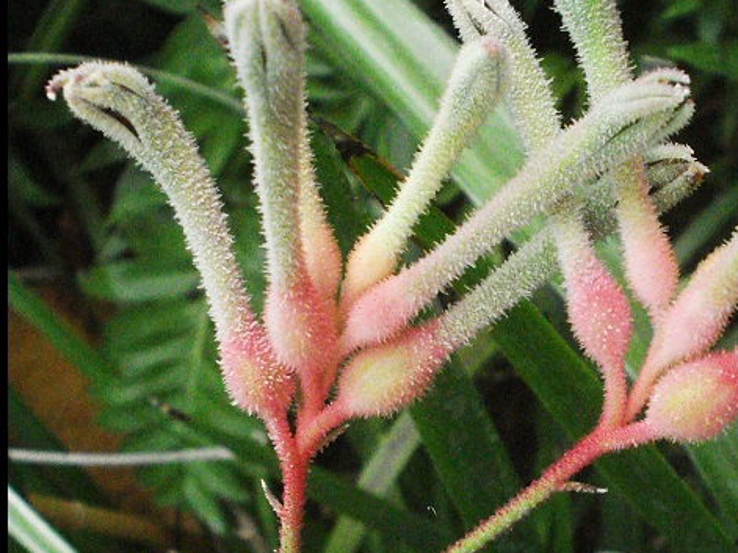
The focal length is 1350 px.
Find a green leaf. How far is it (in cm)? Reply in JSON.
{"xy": [347, 7], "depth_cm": 15.9}
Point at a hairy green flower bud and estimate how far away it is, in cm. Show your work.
Location: (195, 213)
Edges: (104, 63), (282, 411)
Apparent size = sqrt((282 - 104)^2 + (411 - 63)^2) = 391 px
True size: about 3.4 cm
Distance from the camera = focal length * true size / apparent size = 1350 * 3.4 / 391 = 11.7 cm
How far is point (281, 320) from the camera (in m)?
0.11
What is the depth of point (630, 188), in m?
0.12
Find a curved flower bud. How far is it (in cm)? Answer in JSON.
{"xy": [602, 71], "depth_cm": 11.9}
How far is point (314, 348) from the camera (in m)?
0.12
